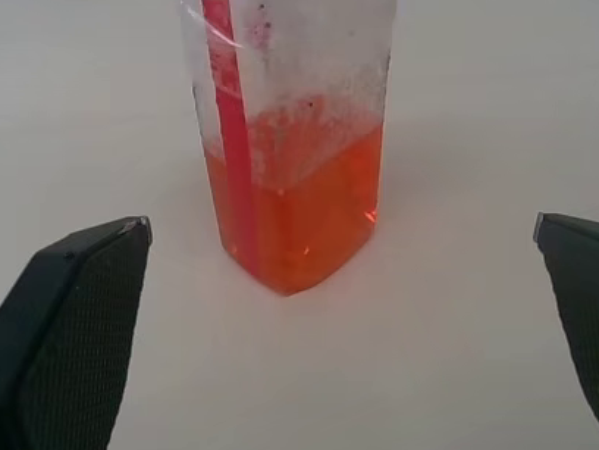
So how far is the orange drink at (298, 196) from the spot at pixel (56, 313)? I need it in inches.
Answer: roughly 5 inches
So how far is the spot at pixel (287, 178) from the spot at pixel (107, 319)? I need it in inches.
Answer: roughly 4 inches
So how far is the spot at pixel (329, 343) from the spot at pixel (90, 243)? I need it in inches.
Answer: roughly 5 inches
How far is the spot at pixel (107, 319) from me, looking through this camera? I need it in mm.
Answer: The spot at pixel (107, 319) sits about 82 millimetres away.
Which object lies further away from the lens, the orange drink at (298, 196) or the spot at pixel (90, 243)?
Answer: The orange drink at (298, 196) is the more distant one.
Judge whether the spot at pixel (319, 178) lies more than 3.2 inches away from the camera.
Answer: Yes.
